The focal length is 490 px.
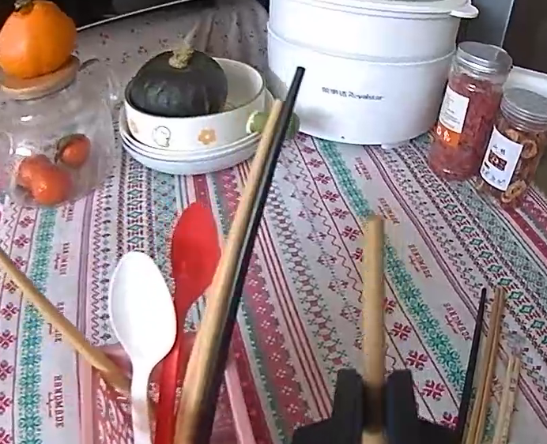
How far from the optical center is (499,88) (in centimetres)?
44.0

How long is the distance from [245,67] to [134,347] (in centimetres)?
39.6

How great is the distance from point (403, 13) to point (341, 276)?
260mm

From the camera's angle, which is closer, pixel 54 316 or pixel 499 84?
pixel 54 316

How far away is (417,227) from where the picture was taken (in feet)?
1.483

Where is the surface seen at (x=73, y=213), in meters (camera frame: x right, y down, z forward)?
(-0.202, -0.011, 0.458)

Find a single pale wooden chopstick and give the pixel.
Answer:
(373, 320)

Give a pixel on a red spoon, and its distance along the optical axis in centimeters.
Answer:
(193, 256), 22.5 centimeters

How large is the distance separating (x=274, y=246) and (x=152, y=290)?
222 mm

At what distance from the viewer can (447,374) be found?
1.062 ft

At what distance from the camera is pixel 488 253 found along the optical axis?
1.394 ft

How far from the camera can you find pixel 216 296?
21.6 cm

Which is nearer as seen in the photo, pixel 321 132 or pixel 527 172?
pixel 527 172

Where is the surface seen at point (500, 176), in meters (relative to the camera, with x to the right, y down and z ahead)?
(0.230, -0.050, 0.458)

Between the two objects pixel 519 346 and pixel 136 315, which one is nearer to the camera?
pixel 136 315

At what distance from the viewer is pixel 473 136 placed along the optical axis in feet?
1.553

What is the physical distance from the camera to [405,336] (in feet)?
1.161

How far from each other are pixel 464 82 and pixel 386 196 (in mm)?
143

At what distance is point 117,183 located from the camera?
1.628ft

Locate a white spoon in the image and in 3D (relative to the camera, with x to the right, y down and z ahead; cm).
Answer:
(143, 311), at (-6.2, 4.0, 22.0)
